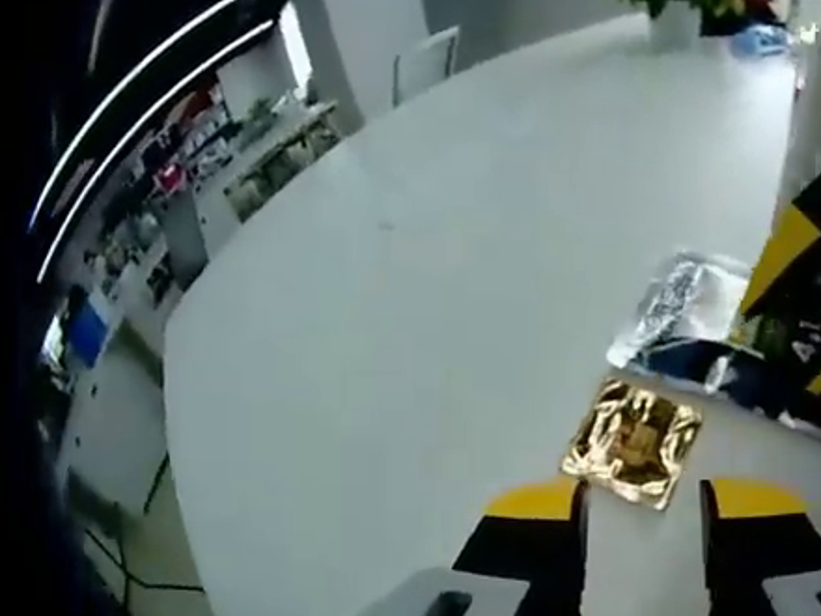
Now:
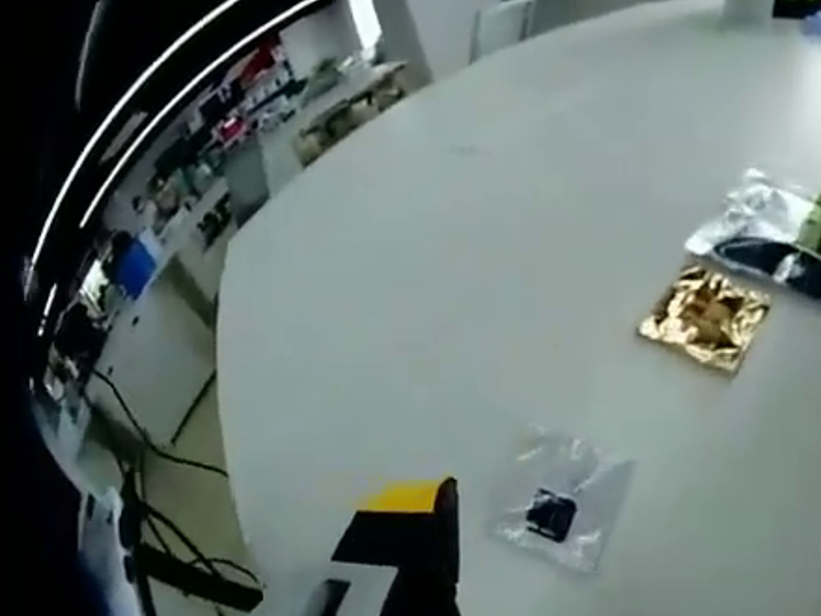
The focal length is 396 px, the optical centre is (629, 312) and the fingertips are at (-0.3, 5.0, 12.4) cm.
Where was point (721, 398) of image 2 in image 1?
[652, 541]
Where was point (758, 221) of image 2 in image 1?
[686, 313]
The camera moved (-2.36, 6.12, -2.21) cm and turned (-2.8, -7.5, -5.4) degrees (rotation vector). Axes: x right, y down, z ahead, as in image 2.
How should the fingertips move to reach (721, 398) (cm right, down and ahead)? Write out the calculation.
In image 1: (652, 541)
Lens distortion: too large to triangulate
Depth by eye ≈ 20.1 cm
Right of the camera ≈ 4.8 cm
Down from the camera ≈ 4.5 cm
Offset = (right, down, depth) − fingertips = (4.8, 4.5, 20.1) − (-0.3, 5.0, 12.4) = (5.1, -0.5, 7.7) cm
Between the fingers? no
